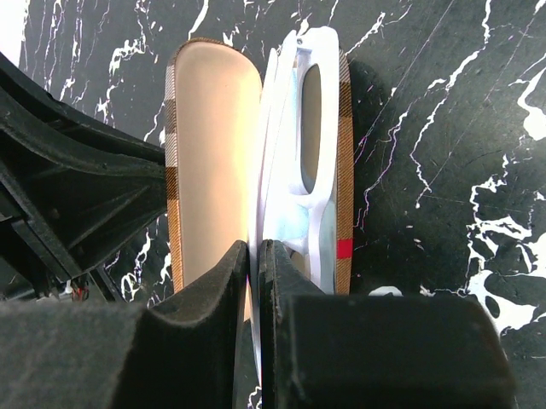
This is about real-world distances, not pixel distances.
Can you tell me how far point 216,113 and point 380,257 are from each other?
0.116 meters

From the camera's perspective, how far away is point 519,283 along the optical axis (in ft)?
0.474

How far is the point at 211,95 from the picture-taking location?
17.2 cm

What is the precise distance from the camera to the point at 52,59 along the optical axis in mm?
409

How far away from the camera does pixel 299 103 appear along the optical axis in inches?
5.19

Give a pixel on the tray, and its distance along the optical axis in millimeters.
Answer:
(311, 44), 119 millimeters

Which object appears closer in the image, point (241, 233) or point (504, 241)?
point (504, 241)

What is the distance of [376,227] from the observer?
181mm

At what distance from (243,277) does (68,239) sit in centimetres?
8.7

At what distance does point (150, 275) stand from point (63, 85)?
0.262 meters

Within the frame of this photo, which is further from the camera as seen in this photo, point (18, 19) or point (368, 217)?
point (18, 19)

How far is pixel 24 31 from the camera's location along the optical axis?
0.454m

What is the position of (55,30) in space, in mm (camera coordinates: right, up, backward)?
(-261, 212, -397)

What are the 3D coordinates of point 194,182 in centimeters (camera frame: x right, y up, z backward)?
(-3.9, 1.2, -16.7)

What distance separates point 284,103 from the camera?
12.7 cm

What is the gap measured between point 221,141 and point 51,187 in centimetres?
8.0

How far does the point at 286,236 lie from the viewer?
0.481 feet

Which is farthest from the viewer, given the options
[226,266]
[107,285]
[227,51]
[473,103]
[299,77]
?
[107,285]
